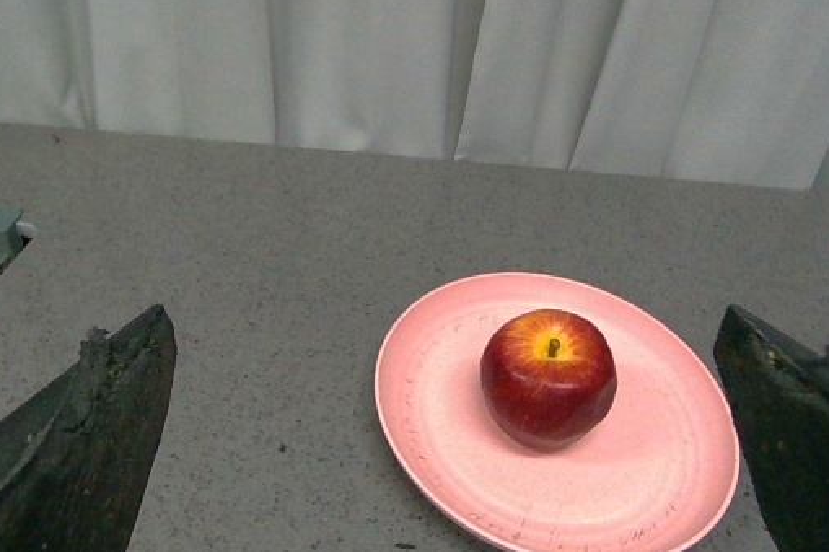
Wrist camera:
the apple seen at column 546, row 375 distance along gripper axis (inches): 7.6
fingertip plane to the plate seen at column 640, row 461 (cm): 18.9
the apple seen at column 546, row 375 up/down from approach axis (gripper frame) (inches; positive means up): -7.9
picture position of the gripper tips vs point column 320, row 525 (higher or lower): higher
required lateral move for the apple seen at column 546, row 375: right
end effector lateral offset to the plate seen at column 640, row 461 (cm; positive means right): +15.3
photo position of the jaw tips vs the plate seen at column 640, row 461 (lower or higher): higher
